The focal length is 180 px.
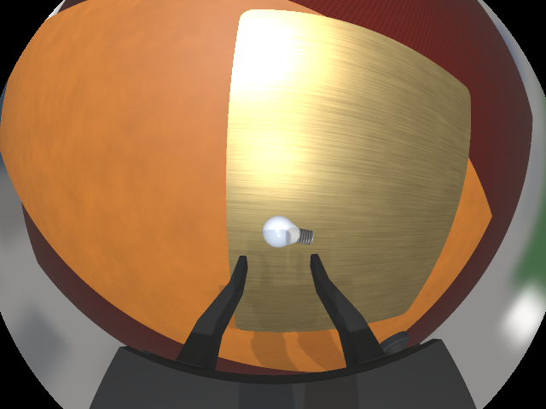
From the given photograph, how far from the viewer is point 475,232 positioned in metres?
0.20

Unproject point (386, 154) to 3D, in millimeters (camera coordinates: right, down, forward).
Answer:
(113, -50, 152)

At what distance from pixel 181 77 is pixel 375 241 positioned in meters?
0.27

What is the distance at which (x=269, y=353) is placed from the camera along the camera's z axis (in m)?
0.27

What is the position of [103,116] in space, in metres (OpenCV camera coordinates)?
(-0.201, -0.105, 0.131)

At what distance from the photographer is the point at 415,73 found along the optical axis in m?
0.12

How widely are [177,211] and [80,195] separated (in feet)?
0.62

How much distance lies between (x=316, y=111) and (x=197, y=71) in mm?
116

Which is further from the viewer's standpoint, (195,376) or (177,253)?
(177,253)

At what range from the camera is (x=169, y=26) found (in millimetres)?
103

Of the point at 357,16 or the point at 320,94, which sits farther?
the point at 357,16

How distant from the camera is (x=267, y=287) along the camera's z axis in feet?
0.67

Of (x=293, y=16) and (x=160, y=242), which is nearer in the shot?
(x=293, y=16)

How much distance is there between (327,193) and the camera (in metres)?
0.17

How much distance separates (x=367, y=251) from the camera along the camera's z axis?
0.621 ft

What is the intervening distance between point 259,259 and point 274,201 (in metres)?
0.07

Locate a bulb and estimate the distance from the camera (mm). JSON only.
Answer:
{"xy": [285, 233], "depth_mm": 148}

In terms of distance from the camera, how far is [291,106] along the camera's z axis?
139 millimetres
